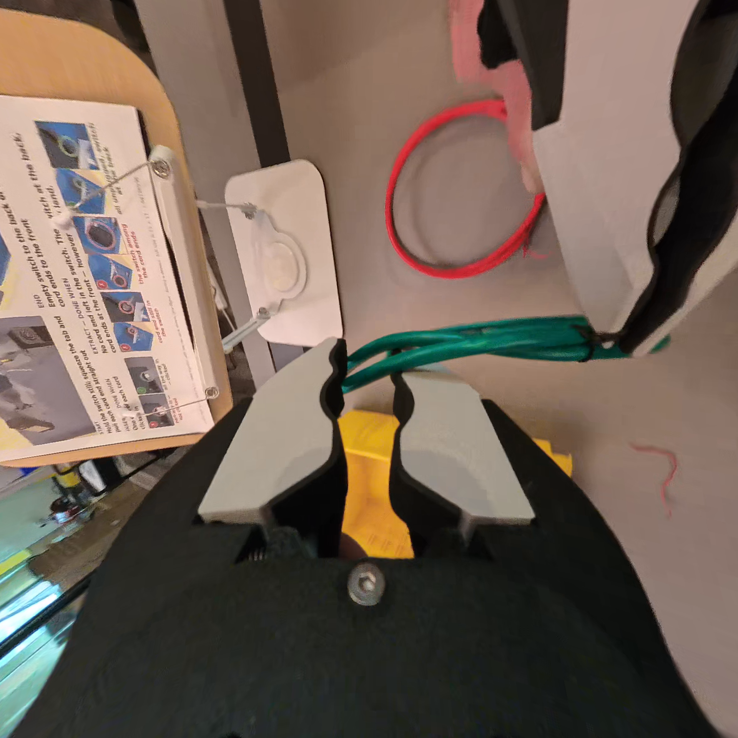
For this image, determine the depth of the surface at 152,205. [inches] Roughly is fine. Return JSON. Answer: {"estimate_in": 9}
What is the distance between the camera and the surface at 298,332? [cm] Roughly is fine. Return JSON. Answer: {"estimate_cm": 46}
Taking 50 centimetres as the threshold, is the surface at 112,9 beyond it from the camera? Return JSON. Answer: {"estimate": true}
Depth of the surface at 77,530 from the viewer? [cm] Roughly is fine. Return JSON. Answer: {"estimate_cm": 296}
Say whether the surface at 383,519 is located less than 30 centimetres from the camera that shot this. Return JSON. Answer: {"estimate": false}
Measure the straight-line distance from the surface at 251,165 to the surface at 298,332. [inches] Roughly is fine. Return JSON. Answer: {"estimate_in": 9}
